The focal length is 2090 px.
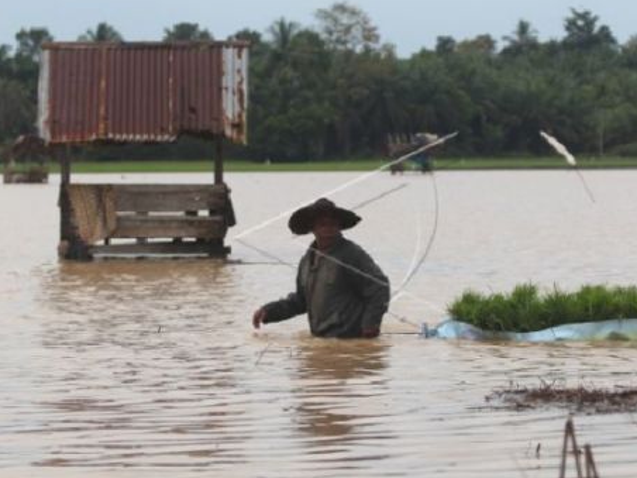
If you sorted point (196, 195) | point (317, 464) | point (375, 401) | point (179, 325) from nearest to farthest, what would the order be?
point (317, 464), point (375, 401), point (179, 325), point (196, 195)

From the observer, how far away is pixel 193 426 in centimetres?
1005

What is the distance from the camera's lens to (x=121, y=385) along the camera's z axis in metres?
12.0

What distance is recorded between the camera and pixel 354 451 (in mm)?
9020

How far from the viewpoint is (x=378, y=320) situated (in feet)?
45.0

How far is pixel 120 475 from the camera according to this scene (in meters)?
8.46

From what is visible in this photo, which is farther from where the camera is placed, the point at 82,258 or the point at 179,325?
the point at 82,258

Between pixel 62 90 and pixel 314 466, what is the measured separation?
56.7 ft

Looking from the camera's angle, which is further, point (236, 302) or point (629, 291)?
point (236, 302)

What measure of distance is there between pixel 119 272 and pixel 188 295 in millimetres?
3656

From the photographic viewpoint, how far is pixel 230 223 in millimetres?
25375

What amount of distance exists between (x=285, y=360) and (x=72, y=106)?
1279 cm

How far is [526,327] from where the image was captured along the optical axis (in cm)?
1398

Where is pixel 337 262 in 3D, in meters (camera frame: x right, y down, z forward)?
(0.12, 0.15, 13.18)

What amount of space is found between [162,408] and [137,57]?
15067mm

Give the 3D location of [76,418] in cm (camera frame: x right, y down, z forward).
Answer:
(-121, 90, 1049)

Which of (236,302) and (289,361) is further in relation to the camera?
(236,302)

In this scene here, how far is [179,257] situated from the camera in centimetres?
2576

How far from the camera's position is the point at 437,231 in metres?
36.4

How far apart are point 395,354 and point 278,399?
228cm

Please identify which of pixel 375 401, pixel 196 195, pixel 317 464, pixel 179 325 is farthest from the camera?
pixel 196 195

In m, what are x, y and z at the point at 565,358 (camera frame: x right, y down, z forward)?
(1.52, 0.74, 12.86)

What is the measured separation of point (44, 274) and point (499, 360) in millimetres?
12274
